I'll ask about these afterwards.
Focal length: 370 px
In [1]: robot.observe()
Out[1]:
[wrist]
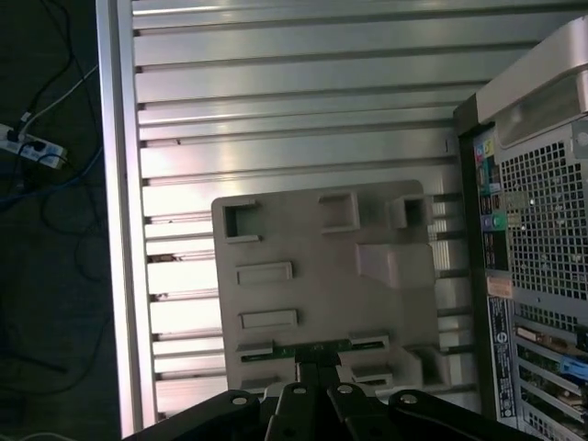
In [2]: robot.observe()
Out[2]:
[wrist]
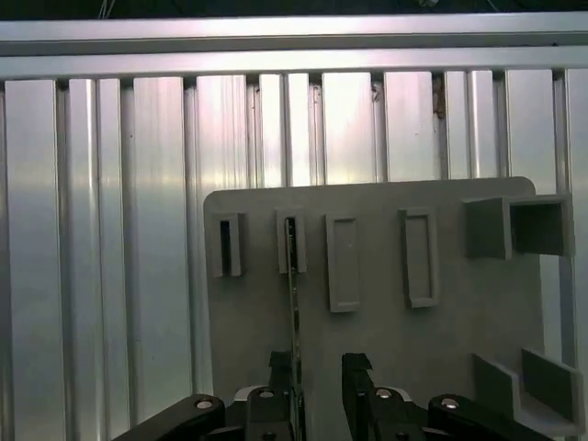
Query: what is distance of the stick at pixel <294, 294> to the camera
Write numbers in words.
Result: Two hundred seventeen millimetres.
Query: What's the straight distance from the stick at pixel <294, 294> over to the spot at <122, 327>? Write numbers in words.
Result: One hundred eleven millimetres.
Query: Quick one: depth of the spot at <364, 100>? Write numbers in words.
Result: Two hundred thirty-two millimetres.
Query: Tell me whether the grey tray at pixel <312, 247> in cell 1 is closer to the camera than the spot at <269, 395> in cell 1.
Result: No.
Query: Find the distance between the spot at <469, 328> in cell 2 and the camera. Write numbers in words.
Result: Two hundred twenty-three millimetres.
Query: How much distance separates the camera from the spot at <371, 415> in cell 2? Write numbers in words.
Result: One hundred two millimetres.
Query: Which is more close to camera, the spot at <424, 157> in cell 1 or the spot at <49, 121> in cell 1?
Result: The spot at <424, 157> in cell 1.
